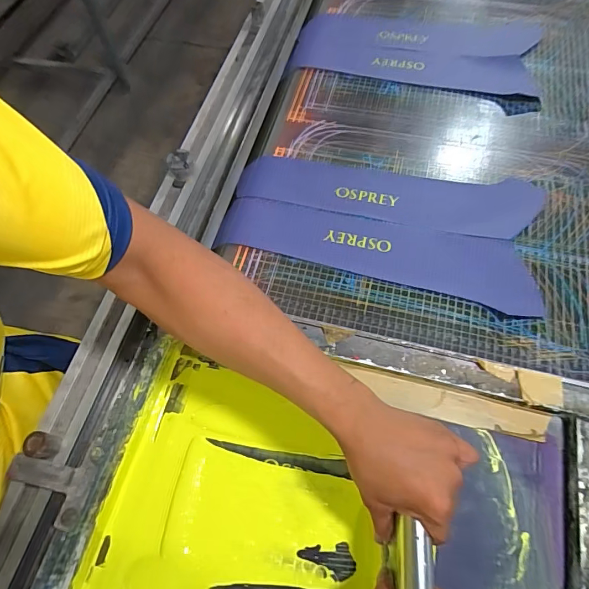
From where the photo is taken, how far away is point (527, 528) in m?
0.412

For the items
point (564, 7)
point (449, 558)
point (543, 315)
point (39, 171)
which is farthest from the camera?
point (564, 7)

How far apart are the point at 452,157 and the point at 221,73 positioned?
0.438 m

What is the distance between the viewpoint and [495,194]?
23.44 inches

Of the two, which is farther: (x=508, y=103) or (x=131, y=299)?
(x=508, y=103)

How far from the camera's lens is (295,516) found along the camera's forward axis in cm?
42.5

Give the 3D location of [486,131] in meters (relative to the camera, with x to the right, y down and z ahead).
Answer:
(0.312, -0.265, 0.654)

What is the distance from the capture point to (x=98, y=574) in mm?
411

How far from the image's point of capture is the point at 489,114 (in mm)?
673

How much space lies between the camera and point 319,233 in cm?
58.0

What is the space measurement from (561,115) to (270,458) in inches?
27.39

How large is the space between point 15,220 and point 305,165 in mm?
487

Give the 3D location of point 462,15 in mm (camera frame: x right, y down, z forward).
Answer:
(334, -557, 800)

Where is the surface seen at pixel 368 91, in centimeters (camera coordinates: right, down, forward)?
(13.1, -36.1, 71.3)

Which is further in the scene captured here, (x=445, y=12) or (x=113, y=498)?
(x=445, y=12)

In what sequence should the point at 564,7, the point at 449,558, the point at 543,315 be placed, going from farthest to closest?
the point at 564,7, the point at 543,315, the point at 449,558

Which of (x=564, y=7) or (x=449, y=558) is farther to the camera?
(x=564, y=7)

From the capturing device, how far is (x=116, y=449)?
0.436 metres

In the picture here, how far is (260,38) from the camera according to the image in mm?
796

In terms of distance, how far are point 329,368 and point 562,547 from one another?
1.021 feet

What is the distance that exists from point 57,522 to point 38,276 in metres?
1.232

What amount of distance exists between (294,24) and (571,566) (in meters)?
0.953

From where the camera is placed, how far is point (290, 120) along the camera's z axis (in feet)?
2.271
